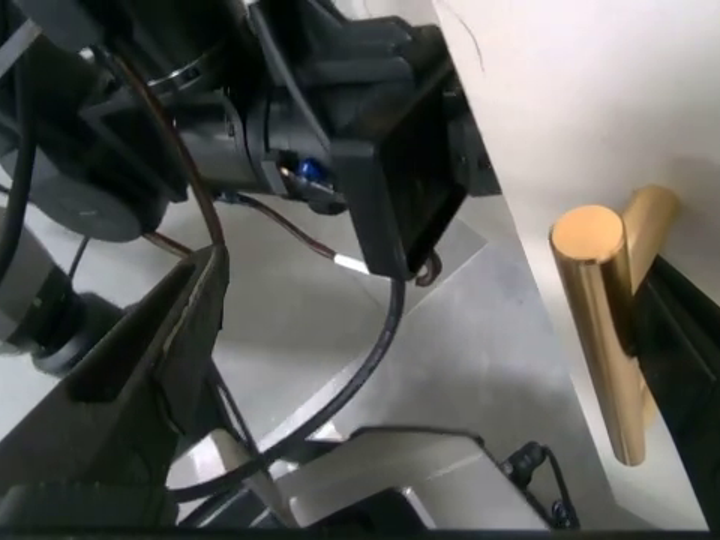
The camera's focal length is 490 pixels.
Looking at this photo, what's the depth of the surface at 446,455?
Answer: 21.3 inches
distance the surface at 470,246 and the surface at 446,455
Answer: 17.6 inches
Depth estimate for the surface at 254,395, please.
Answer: 35.5 inches
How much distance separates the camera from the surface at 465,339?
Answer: 33.3 inches
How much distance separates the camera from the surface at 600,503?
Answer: 25.4 inches
